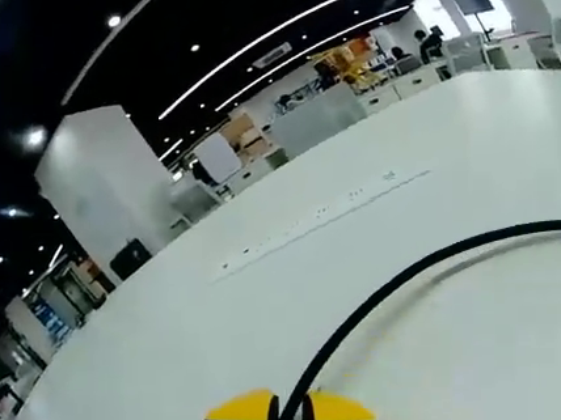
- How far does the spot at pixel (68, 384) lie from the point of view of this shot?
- In camera coordinates, the spot at pixel (68, 384) has a depth of 15.3 in.
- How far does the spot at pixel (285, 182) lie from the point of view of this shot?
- In camera coordinates, the spot at pixel (285, 182) has a depth of 24.2 in.
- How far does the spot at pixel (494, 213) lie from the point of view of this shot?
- In camera coordinates, the spot at pixel (494, 213) has a depth of 5.3 in.
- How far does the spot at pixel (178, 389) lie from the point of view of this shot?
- In camera coordinates, the spot at pixel (178, 389) has a depth of 6.8 in.
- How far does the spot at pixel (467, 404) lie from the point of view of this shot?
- In camera coordinates, the spot at pixel (467, 404) has a depth of 2.4 in.
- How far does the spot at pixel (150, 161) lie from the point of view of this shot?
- In camera coordinates, the spot at pixel (150, 161) has a depth of 121.5 in.
